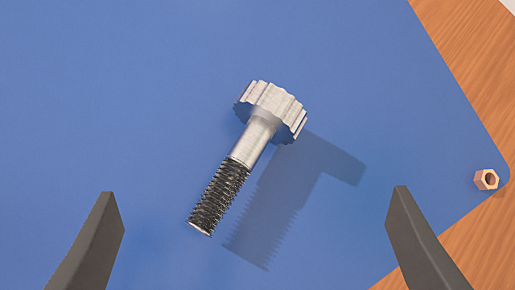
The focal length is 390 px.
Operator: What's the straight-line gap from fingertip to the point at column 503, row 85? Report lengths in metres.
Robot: approx. 0.325 metres
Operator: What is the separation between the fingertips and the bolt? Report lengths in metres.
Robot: approx. 0.123 metres
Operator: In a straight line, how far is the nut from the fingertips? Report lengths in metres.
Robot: approx. 0.273 metres
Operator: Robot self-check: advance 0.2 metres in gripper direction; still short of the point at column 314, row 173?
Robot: nope
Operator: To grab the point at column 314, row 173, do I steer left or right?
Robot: right
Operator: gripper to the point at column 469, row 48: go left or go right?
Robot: right
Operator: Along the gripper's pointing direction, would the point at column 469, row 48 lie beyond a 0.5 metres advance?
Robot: nope
